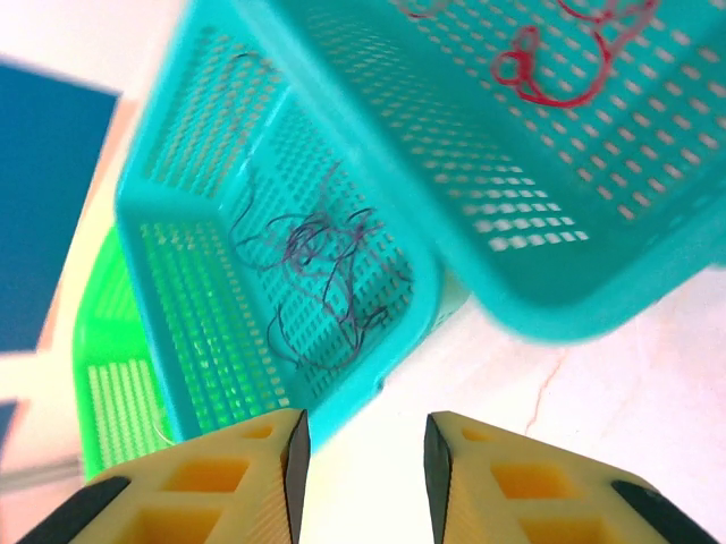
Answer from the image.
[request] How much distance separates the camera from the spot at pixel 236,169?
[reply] Roughly 475 mm.
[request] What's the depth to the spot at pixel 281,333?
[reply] Roughly 418 mm.
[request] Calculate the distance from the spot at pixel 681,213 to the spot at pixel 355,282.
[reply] Roughly 219 mm.
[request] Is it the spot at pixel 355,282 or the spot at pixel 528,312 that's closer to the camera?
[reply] The spot at pixel 528,312.
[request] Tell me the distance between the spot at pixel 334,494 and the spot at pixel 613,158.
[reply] Roughly 320 mm.
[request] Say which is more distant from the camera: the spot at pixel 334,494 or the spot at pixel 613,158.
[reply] The spot at pixel 334,494.
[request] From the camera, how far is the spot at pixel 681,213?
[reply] Roughly 205 mm.
